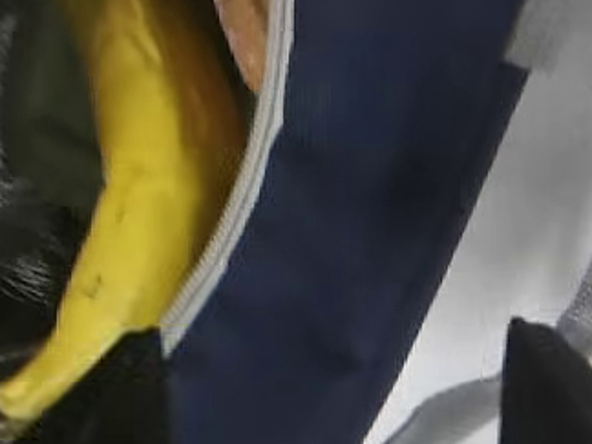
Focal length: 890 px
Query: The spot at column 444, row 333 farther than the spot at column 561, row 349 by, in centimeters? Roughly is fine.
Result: approximately 21 centimetres
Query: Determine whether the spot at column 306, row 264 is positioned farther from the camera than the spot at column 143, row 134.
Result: no
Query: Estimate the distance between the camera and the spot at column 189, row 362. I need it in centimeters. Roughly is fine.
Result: approximately 21 centimetres
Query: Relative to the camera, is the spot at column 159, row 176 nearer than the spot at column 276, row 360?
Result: no
